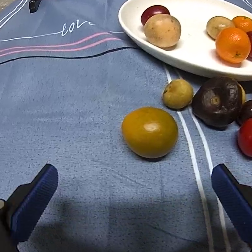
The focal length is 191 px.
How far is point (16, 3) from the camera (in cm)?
39.1
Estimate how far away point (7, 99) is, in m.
0.182
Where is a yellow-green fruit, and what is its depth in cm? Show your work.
Pixel: (150, 131)
Edges: (138, 108), (163, 156)
Size in pixels = √((163 − 138)² + (156 − 108)²) = 54 px
Physical size ≈ 3.9 cm
Distance from the camera = focal length × physical size / size in pixels = 191 × 3.9 / 54 = 13.8 cm
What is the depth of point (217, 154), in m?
0.146
